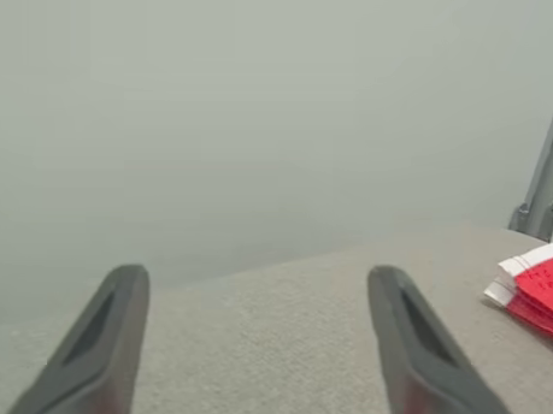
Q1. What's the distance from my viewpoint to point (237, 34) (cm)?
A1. 66.2 cm

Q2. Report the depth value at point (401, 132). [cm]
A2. 87.3 cm

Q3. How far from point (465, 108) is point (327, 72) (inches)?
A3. 11.6 in

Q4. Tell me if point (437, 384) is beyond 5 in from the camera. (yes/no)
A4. no

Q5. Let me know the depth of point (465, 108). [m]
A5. 0.934 m

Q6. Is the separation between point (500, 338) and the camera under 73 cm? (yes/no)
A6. yes

